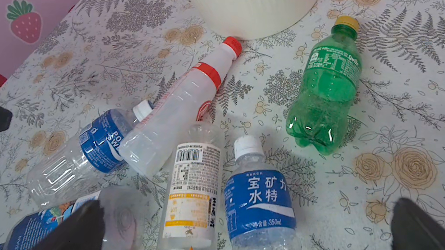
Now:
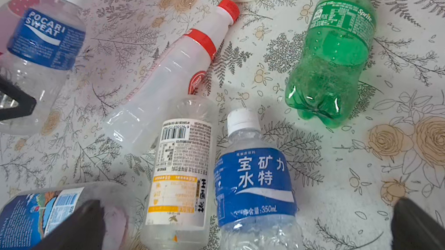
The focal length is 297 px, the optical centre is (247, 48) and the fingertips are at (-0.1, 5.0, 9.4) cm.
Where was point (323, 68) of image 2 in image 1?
[318, 103]
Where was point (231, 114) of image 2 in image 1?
[238, 140]
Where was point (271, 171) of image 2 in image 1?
[276, 189]
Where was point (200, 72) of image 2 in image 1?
[207, 101]
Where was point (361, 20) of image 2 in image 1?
[350, 64]
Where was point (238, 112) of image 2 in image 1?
[244, 139]
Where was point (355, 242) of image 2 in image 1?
out of view
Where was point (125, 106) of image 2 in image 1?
[141, 130]
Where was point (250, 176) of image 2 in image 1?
[259, 193]
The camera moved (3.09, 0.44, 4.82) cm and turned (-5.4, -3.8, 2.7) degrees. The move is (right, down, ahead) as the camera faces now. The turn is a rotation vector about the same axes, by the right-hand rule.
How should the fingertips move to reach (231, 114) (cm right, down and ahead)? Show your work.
Match in image 1: (238, 140)
Lens distortion: small
With the camera's turn undone = (238, 140) rotated by (5.4, 3.8, -2.7) degrees = (261, 110)
Parallax in x = 261 - 231 = 30 px
Pixels from centre = 261 - 247 = 14 px
Depth = (focal length × move right - pixels from centre × move ahead) / parallax = (297 × 3.09 - 14 × 4.82) / 30 = (917.73 - 67.48) / 30 = 850.25 / 30 = 28.3 cm
Right of the camera ≈ -1.5 cm
Down from the camera ≈ 5.8 cm
From the fingertips = (right, down, depth) - fingertips = (-1.5, 5.8, 28.3) - (-0.1, 5.0, 9.4) = (-1.4, 0.8, 18.9) cm
Would closing now pinch that exact spot? no
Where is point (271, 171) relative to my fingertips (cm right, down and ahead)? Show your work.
Match in image 1: (276, 189)
Lens distortion: small
With the camera's turn undone = (276, 189) rotated by (5.4, 3.8, -2.7) degrees = (300, 155)
Parallax in x = 300 - 271 = 29 px
Pixels from centre = 300 - 247 = 53 px
Depth = (focal length × move right - pixels from centre × move ahead) / parallax = (297 × 3.09 - 53 × 4.82) / 29 = (917.73 - 255.46) / 29 = 662.27 / 29 = 22.8 cm
Right of the camera ≈ 1.8 cm
Down from the camera ≈ 8.9 cm
From the fingertips = (right, down, depth) - fingertips = (1.8, 8.9, 22.8) - (-0.1, 5.0, 9.4) = (1.9, 3.9, 13.4) cm
Would closing now pinch that exact spot? no
